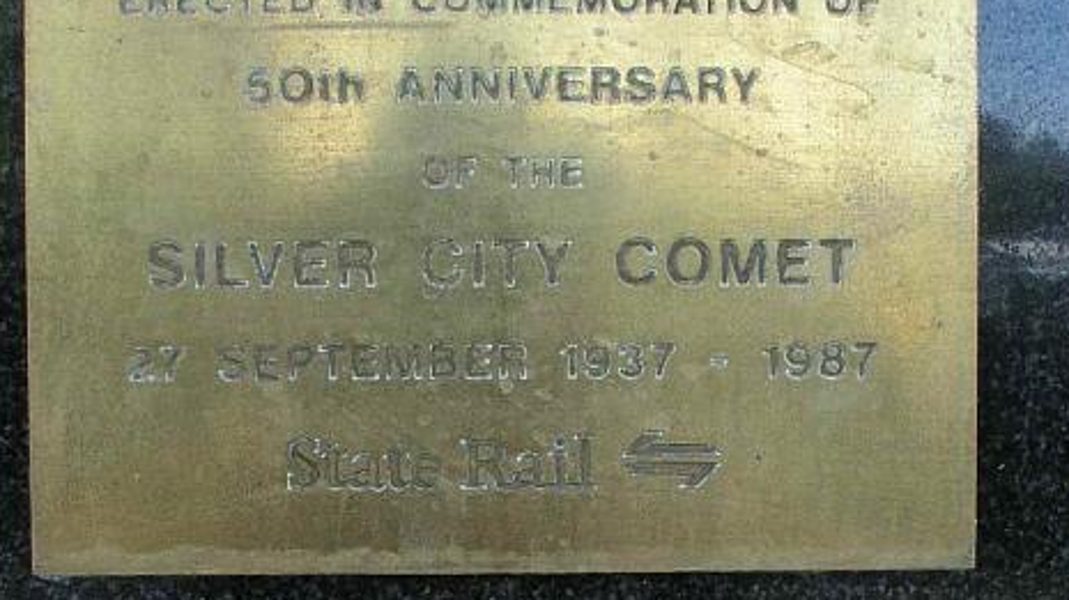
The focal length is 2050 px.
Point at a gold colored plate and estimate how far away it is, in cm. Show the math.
Position in the image: (502, 235)
Endpoints: (33, 235), (971, 235)
Span in the image = 971 - 33 = 938 px
Physical span: about 37.2 cm
Depth = focal length * physical span / span in the image = 2050 * 37.2 / 938 = 81.3 cm
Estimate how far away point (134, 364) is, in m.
0.814
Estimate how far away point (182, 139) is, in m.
0.809
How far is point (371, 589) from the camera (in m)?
0.831
